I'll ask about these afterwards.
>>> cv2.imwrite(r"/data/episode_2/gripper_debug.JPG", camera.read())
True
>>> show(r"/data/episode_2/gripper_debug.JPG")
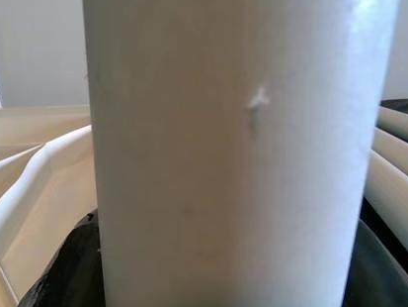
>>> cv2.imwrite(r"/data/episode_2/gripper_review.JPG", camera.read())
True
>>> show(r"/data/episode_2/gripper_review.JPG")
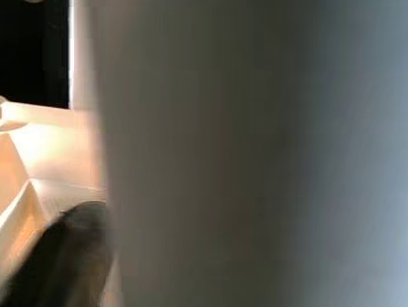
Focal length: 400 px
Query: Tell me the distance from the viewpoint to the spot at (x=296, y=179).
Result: Close to 5.5 centimetres.
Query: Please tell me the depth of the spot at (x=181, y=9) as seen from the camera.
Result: That's 5.1 centimetres.
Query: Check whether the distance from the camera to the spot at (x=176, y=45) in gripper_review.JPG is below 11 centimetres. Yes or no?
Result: Yes
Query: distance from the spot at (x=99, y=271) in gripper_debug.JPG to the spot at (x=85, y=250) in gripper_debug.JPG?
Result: ~0.5 centimetres
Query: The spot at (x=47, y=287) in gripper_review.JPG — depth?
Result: The depth is 6.3 centimetres.
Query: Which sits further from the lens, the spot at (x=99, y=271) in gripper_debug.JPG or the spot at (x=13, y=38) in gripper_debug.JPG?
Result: The spot at (x=13, y=38) in gripper_debug.JPG is the more distant one.
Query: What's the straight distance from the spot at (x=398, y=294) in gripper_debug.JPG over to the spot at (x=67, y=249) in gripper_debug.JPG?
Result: I'd say 5.1 centimetres.
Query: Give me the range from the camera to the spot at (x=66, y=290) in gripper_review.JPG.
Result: 6.4 centimetres from the camera.
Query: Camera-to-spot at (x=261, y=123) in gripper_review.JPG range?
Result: 5.3 centimetres or so.
